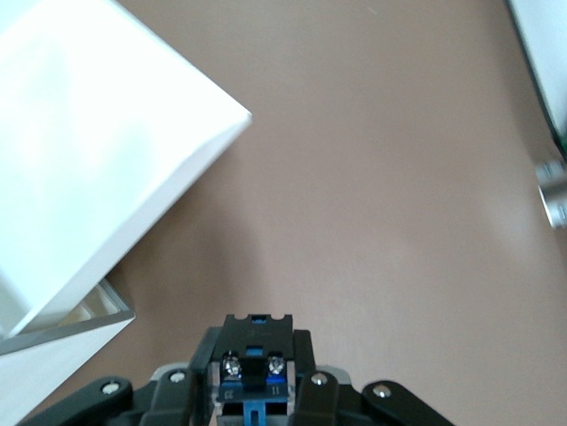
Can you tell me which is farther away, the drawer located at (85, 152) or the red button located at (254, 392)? the drawer
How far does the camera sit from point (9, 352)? roughly 26.5 centimetres
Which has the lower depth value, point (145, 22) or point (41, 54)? point (41, 54)
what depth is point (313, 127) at roughly 50.5 centimetres
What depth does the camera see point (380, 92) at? roughly 51.3 centimetres
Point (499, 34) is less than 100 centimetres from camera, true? yep
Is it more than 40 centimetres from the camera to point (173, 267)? yep
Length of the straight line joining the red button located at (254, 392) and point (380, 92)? roughly 47.6 centimetres
